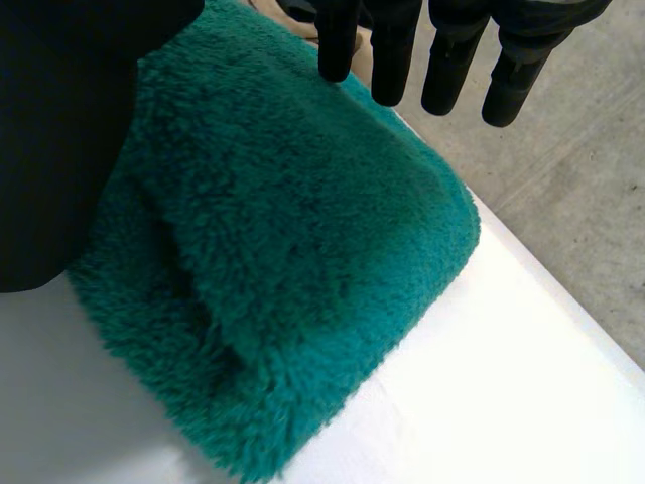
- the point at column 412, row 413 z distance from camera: 5.6 inches
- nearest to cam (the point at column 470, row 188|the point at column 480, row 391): the point at column 480, row 391
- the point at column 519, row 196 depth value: 23.9 inches
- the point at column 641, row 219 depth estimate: 20.4 inches
